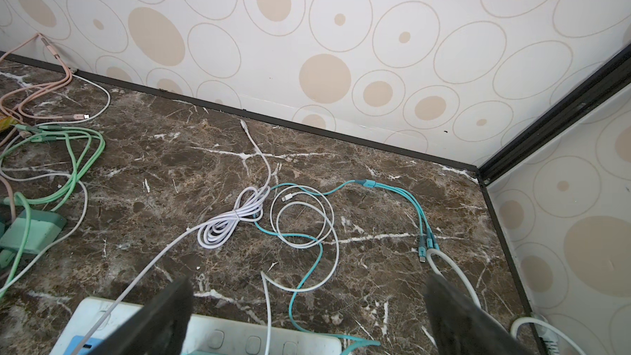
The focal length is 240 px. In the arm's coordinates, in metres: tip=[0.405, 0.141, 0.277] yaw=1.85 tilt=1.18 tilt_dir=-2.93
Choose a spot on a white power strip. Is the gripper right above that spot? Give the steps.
White power strip: pixel (235, 339)
Where the gripper would land: (275, 341)
Offset right in the image ≈ -0.045 m
Offset up in the image ≈ 0.002 m
Image right, in the arm's axes = (cos(yaw), sin(yaw)) = (cos(1.85), sin(1.85)) = (-0.276, 0.961)
Image up, in the arm's axes = (-sin(yaw), cos(yaw)) = (-0.961, -0.276)
Move = offset right × image right + offset up × image up = -0.045 × (-0.276, 0.961) + 0.002 × (-0.961, -0.276) = (0.010, -0.044) m
Goal = tip + move = (0.405, 0.141) + (0.010, -0.044) = (0.415, 0.097) m
Distance to move = √(0.010² + (-0.044)²) = 0.045 m
Lined up (within 0.02 m)? 0.045 ≥ 0.02, so no
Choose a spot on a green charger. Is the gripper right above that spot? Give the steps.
Green charger: pixel (48, 222)
Where the gripper would land: (275, 341)
Offset right in the image ≈ -0.303 m
Offset up in the image ≈ 0.116 m
Image right, in the arm's axes = (cos(yaw), sin(yaw)) = (cos(1.85), sin(1.85)) = (-0.276, 0.961)
Image up, in the arm's axes = (-sin(yaw), cos(yaw)) = (-0.961, -0.276)
Move = offset right × image right + offset up × image up = -0.303 × (-0.276, 0.961) + 0.116 × (-0.961, -0.276) = (-0.028, -0.323) m
Goal = tip + move = (0.405, 0.141) + (-0.028, -0.323) = (0.377, -0.182) m
Distance to move = √((-0.028)² + (-0.323)²) = 0.324 m
Lined up (within 0.02 m)? 0.324 ≥ 0.02, so no
